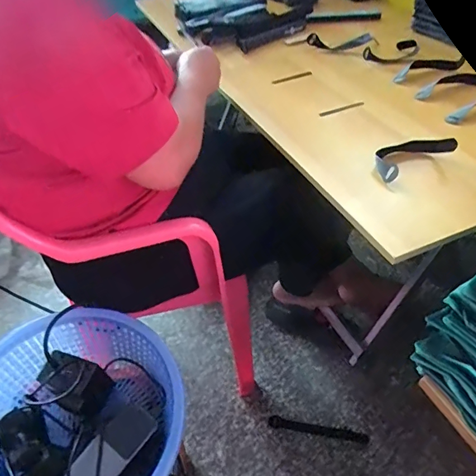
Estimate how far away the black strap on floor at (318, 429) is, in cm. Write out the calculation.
Opposite edges: (268, 420), (369, 438)
Physical span ≈ 21.4 cm
Span in pixels = √((369 - 268)² + (438 - 420)²) = 103 px
Focal length ≈ 440 px
Depth = focal length × physical span / span in pixels = 440 × 21.4 / 103 = 91.4 cm
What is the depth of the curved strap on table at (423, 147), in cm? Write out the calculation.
Opposite edges: (379, 175), (454, 138)
Physical span ≈ 12.0 cm
Span in pixels = √((454 - 379)² + (175 - 138)²) = 84 px
Depth = focal length × physical span / span in pixels = 440 × 12.0 / 84 = 62.9 cm
